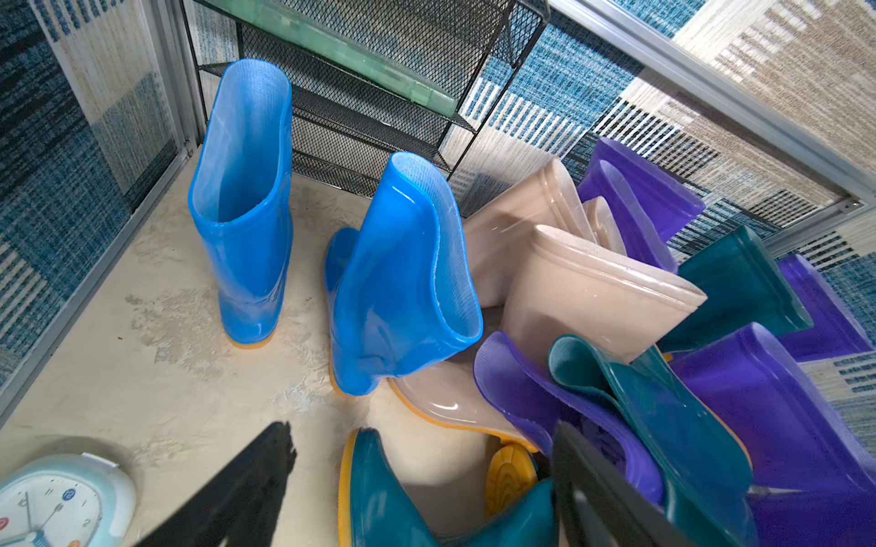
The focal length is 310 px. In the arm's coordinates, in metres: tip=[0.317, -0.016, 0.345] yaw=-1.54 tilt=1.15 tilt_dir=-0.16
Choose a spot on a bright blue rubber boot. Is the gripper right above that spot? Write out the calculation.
Bright blue rubber boot: at (242, 251)
Going straight down, the gripper lands at: (312, 491)
Error right in the image ≈ -0.091 m
Error up in the image ≈ 0.109 m
Image right, in the arm's axes = (cos(yaw), sin(yaw)) = (cos(-1.54), sin(-1.54)) = (0.031, -1.000)
Image up, in the arm's axes = (-sin(yaw), cos(yaw)) = (1.000, 0.031)
Move = error right · image right + error up · image up = -0.091 · (0.031, -1.000) + 0.109 · (1.000, 0.031) = (0.106, 0.094) m
Target = tip + move = (0.317, -0.016) + (0.106, 0.094) = (0.423, 0.078) m
Length of the move = √(0.106² + 0.094²) = 0.142 m
Lined up (within 0.02 m)? 0.142 ≥ 0.02, so no
